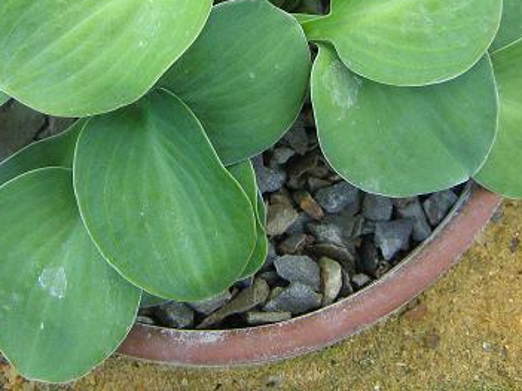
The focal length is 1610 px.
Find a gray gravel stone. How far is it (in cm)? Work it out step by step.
Pixel: (295, 299)
Endpoints: (263, 305), (320, 295)
Size in the image = √((320 − 263)² + (305 − 295)²) = 58 px
Real size ≈ 2.3 cm
Depth = focal length × real size ÷ size in the image = 1610 × 2.3 ÷ 58 = 63.8 cm
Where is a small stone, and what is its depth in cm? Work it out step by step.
Pixel: (240, 304)
Endpoints: (198, 327), (268, 286)
Size in the image = √((268 − 198)² + (327 − 286)²) = 81 px
Real size ≈ 3.2 cm
Depth = focal length × real size ÷ size in the image = 1610 × 3.2 ÷ 81 = 63.6 cm
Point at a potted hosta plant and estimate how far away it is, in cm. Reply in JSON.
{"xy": [244, 54], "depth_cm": 58.2}
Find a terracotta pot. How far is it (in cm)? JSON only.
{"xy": [255, 336], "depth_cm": 62.0}
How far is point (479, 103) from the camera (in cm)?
58.7
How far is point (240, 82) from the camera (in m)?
0.585
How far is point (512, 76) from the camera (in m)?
0.623
